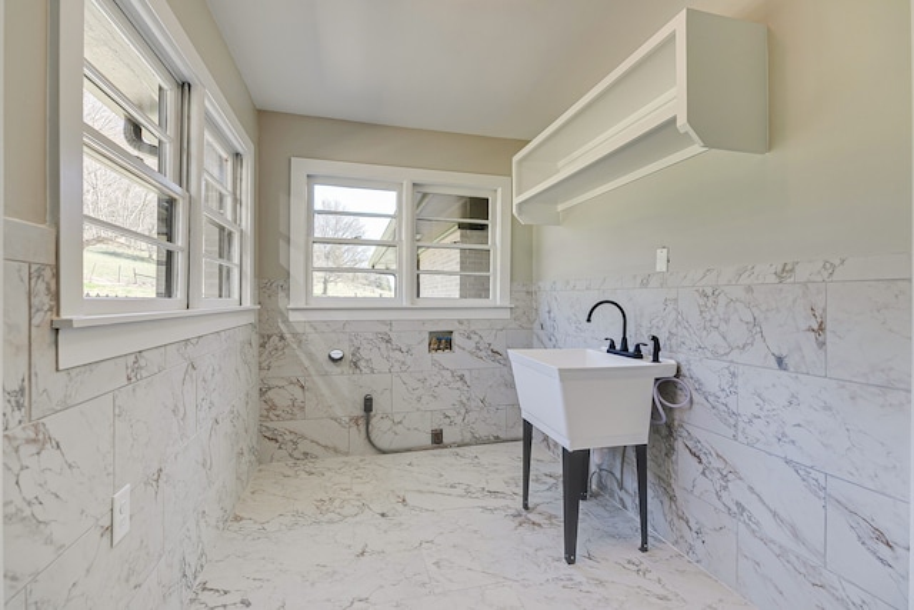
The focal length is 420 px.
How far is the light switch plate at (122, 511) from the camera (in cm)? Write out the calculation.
Endpoints: (130, 484), (112, 546)
Actual size ≈ 17.2 cm
Apparent size = √((130 − 112)² + (546 − 484)²) = 65 px
Distance from the camera = focal length × actual size ÷ apparent size = 420 × 17.2 ÷ 65 = 111.1 cm
